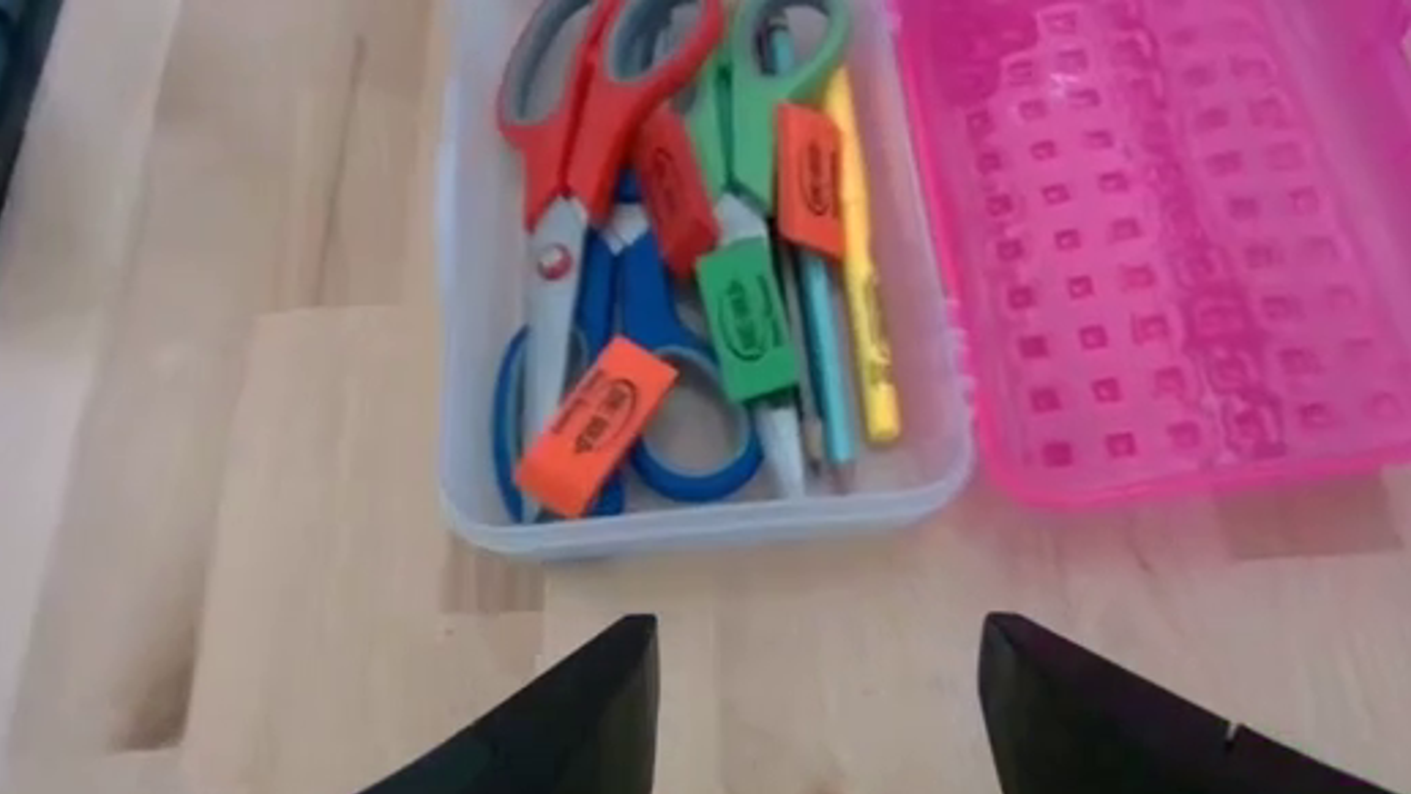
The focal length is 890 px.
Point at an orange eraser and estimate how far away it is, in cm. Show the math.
Location: (574, 459)
Opposite edges: (541, 503), (648, 352)
Apparent size = √((648 - 541)² + (503 - 352)²) = 185 px
Physical size ≈ 4.9 cm
Depth = focal length × physical size / apparent size = 890 × 4.9 / 185 = 23.6 cm
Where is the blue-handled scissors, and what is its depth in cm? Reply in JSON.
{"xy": [623, 287], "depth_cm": 25.7}
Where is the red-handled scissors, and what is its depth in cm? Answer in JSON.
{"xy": [574, 135], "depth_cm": 27.1}
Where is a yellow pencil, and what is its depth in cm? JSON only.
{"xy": [882, 421], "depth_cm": 24.3}
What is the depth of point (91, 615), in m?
0.240
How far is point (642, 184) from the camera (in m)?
0.265
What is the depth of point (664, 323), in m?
0.249
